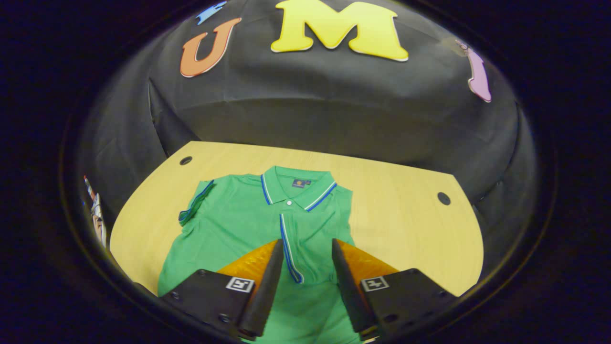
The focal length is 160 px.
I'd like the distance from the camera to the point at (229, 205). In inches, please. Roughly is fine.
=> It's 12 in away.
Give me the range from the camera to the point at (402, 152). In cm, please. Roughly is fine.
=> Its depth is about 40 cm.
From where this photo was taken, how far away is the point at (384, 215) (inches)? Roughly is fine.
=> The depth is 11 in.
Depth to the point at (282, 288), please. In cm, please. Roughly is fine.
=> Estimated at 17 cm.
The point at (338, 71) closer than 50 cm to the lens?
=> yes
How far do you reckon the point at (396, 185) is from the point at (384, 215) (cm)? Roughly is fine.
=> They're about 13 cm apart.
